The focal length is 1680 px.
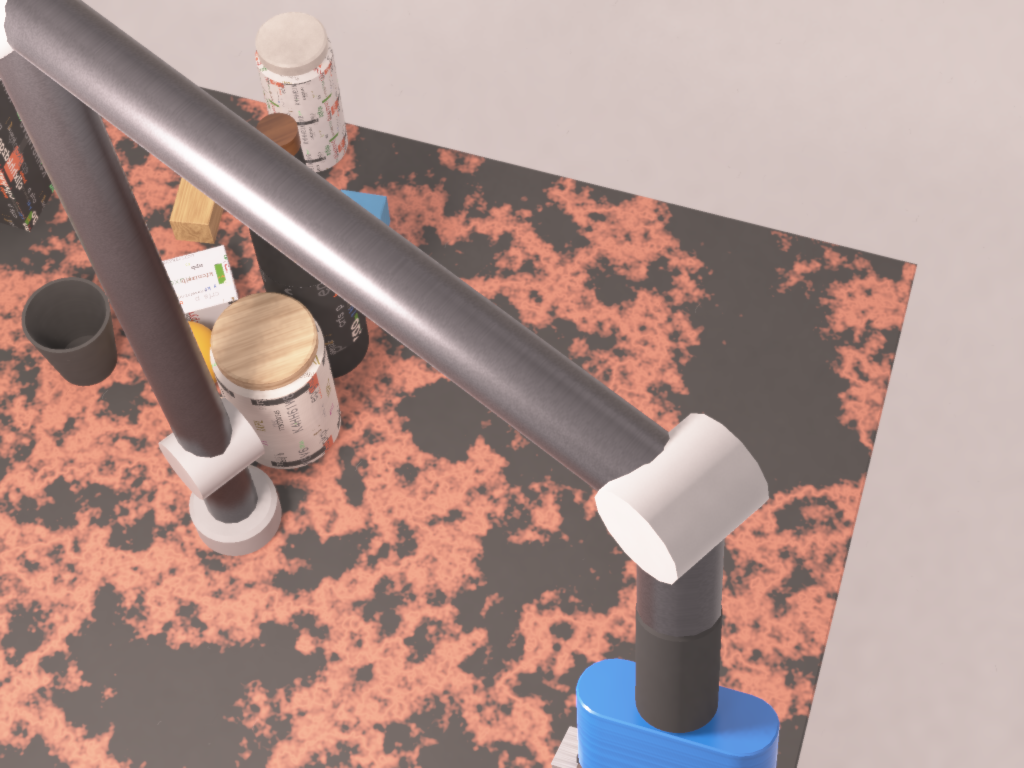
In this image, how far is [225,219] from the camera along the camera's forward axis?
59.99 inches

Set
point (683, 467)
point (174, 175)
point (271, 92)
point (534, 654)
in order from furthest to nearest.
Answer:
point (174, 175) > point (271, 92) > point (534, 654) > point (683, 467)

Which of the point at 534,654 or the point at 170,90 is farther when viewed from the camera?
the point at 534,654

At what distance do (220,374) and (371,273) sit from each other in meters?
0.528

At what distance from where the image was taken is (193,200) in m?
1.496

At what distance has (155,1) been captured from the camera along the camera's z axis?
104.41 inches

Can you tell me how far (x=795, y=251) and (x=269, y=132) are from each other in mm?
525

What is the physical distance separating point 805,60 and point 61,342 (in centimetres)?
147.4

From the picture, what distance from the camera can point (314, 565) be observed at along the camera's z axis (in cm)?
136.0

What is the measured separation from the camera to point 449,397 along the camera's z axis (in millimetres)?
1432

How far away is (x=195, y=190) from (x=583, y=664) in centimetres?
55.1

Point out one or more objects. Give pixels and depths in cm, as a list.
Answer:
- block [194,215]: 148.8 cm
- jar [303,84]: 143.1 cm

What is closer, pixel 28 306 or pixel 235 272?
pixel 28 306

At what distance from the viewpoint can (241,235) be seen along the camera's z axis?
1.515 m

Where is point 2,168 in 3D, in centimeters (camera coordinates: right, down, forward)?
(-43.7, -18.5, 144.0)

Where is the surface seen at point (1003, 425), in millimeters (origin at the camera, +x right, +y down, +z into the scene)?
(663, 56, 2266)

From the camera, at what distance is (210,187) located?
824mm

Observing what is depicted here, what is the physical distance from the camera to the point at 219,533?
1337 mm
